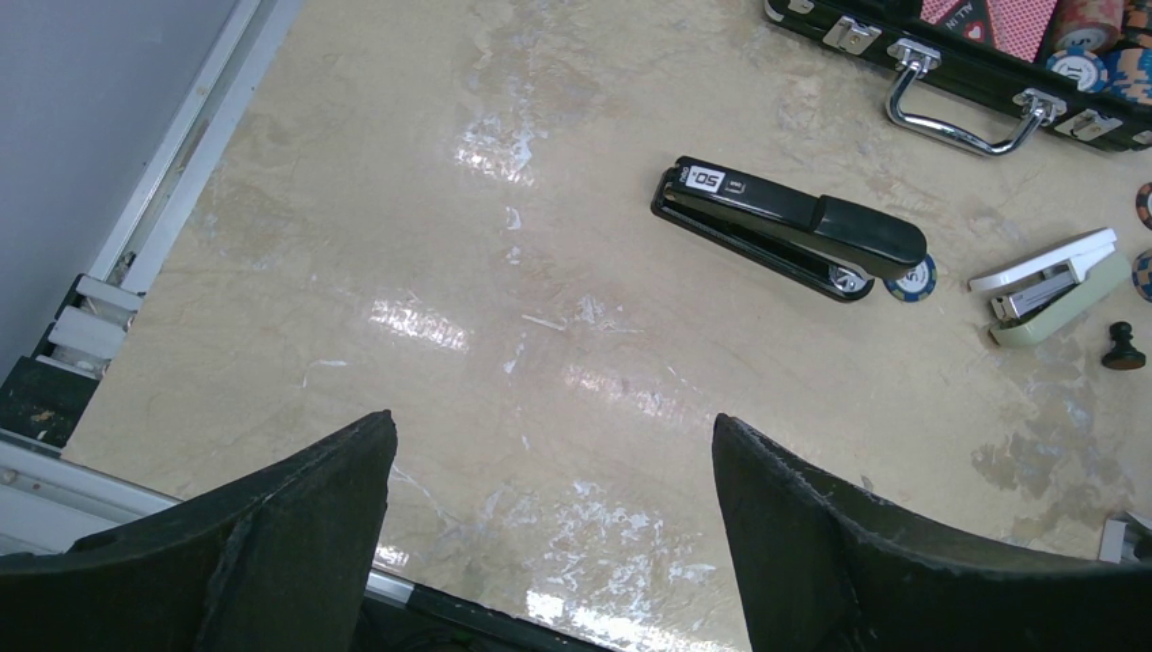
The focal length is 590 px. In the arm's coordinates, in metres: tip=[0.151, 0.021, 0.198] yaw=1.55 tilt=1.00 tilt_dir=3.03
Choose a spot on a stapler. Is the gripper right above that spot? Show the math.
Stapler: pixel (826, 241)
Where the gripper would land: (520, 422)
Error right in the image ≈ 0.162 m
Error up in the image ≈ 0.098 m
Image right, in the arm's axes = (cos(yaw), sin(yaw)) = (cos(1.55), sin(1.55)) = (0.021, 1.000)
Image up, in the arm's axes = (-sin(yaw), cos(yaw)) = (-1.000, 0.021)
Move = error right × image right + error up × image up = 0.162 × (0.021, 1.000) + 0.098 × (-1.000, 0.021) = (-0.095, 0.164) m
Goal = tip + move = (0.151, 0.021) + (-0.095, 0.164) = (0.056, 0.185) m
Distance to move = √((-0.095)² + 0.164²) = 0.190 m
Lined up (within 0.02 m)? 0.190 ≥ 0.02, so no
